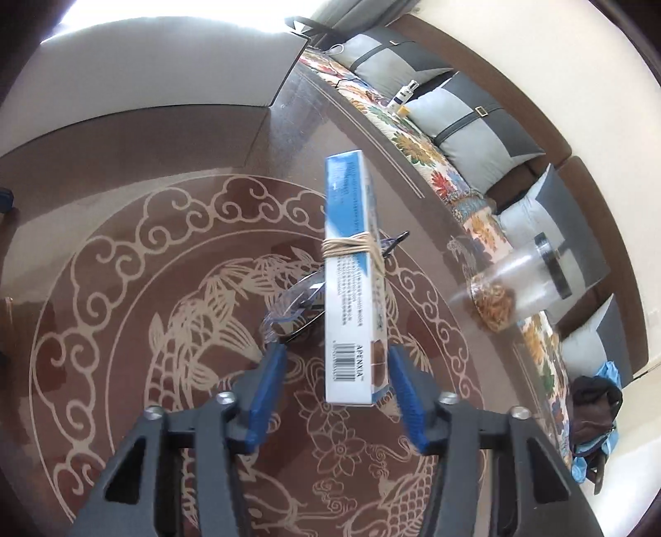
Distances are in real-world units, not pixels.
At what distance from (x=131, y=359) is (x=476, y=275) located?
35.5cm

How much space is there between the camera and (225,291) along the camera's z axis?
0.425 ft

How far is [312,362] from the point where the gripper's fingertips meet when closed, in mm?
18

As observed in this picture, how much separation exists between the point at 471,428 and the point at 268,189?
7.55 inches

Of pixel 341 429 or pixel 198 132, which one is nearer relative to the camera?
pixel 341 429

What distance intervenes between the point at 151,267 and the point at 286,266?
0.083m

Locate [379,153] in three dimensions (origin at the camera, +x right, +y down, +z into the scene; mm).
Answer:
(65, -191, 334)

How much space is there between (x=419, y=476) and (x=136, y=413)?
176mm

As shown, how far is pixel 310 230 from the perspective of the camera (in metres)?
0.184

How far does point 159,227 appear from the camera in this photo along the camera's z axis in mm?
121

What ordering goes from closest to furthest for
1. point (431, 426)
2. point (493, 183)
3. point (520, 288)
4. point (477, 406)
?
1. point (431, 426)
2. point (477, 406)
3. point (520, 288)
4. point (493, 183)

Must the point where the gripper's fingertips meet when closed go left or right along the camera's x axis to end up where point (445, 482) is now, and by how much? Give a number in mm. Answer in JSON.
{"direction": "right", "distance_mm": 25}

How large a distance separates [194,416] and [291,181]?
0.611ft

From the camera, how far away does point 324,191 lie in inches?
8.53

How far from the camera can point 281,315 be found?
0.141m

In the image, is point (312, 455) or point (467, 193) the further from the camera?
point (467, 193)

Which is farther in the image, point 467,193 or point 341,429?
point 467,193

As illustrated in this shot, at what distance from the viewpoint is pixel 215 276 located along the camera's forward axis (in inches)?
5.11

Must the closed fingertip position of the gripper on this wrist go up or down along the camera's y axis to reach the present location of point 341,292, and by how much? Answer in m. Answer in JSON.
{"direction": "up", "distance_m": 0.033}

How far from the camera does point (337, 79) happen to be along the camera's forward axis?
747 millimetres

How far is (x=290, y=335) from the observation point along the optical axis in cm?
13.8

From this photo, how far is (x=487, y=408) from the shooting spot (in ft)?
0.670

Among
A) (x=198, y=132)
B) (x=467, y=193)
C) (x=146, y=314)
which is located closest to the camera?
(x=146, y=314)

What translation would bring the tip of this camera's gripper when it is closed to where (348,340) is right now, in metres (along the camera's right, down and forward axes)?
(0.005, -0.012, -0.022)

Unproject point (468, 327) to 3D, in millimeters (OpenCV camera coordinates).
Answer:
(144, 48, 246)

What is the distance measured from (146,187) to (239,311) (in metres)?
0.108

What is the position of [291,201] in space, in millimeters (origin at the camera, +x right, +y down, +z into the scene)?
(-34, -63, 188)
